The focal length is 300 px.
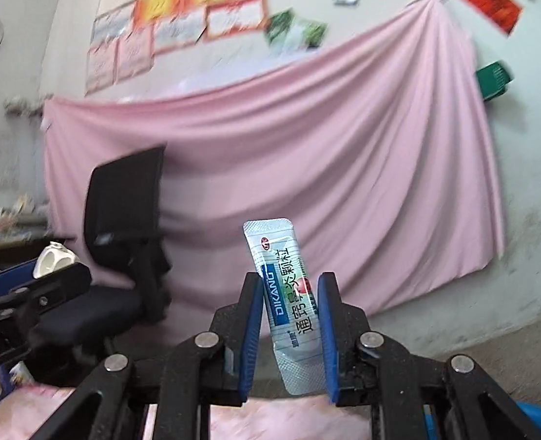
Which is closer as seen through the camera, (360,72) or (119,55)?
(360,72)

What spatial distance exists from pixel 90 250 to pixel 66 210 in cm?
22.3

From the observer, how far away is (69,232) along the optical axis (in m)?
1.06

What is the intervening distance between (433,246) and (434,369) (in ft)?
3.37

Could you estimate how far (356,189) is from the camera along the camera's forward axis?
1004 millimetres

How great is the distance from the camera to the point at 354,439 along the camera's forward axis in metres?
0.27

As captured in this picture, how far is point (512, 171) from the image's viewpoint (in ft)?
3.08

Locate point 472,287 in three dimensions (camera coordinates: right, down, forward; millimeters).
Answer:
(814, 286, 997)

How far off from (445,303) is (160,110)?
136.2 centimetres

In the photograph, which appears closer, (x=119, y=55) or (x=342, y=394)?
(x=342, y=394)

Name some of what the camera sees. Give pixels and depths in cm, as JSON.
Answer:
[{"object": "slim white-and-blue sachet", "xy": [291, 303], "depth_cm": 12.2}, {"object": "white case", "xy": [55, 260], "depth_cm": 16.2}]

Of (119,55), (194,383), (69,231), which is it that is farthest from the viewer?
(119,55)

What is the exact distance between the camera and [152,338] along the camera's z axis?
3.625 ft

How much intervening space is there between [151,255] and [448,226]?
986 millimetres

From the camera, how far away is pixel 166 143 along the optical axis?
1052mm

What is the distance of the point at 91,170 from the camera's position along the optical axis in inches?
43.83

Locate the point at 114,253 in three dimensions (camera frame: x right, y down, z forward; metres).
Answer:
(-0.596, 0.131, 1.027)

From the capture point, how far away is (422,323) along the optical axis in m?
1.04
